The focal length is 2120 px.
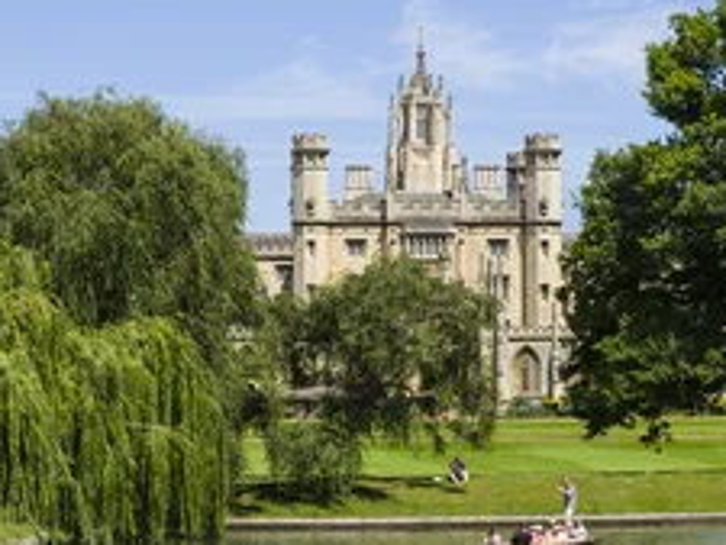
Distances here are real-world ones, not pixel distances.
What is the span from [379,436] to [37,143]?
12.9 metres

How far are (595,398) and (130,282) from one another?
50.8 ft

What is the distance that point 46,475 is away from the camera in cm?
4432

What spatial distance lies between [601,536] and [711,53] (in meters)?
18.8

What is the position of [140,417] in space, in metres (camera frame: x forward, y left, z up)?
(45.92, 4.81, -3.14)

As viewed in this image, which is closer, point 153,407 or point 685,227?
point 153,407

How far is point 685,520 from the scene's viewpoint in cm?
5392

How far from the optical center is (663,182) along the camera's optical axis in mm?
60421

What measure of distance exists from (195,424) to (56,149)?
32.1ft

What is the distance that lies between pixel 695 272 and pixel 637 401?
525 centimetres

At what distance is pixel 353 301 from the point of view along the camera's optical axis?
184 ft

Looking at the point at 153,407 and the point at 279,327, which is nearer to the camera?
the point at 153,407

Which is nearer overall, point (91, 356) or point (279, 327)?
point (91, 356)

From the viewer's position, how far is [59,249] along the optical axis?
50.3 metres

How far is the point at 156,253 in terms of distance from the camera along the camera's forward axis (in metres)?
51.6

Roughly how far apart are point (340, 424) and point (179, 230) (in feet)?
23.3

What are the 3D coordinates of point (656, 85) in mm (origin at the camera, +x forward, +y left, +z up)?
(62910, -8766, 5587)

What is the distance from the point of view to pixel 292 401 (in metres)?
56.8

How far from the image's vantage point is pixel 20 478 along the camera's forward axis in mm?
44210

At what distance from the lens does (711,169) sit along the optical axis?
6066cm

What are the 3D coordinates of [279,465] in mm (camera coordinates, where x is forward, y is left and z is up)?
(54037, 2135, -4937)
